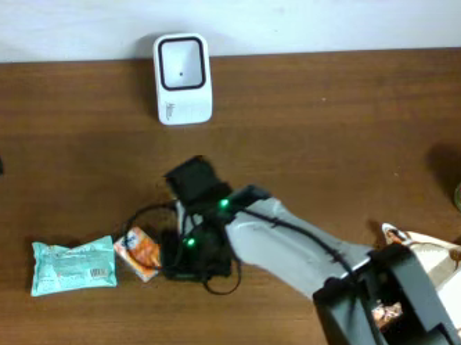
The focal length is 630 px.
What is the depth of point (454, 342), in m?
0.53
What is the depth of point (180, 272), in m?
0.85
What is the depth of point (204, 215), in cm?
71.4
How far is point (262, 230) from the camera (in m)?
0.64
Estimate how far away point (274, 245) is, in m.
0.61
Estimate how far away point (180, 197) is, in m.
0.79
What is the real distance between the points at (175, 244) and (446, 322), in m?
0.41
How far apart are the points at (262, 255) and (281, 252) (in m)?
0.05
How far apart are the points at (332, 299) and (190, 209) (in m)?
0.31
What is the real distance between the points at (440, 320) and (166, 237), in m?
0.41
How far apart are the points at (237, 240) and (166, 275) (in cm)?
19.4
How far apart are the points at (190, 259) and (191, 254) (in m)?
0.01
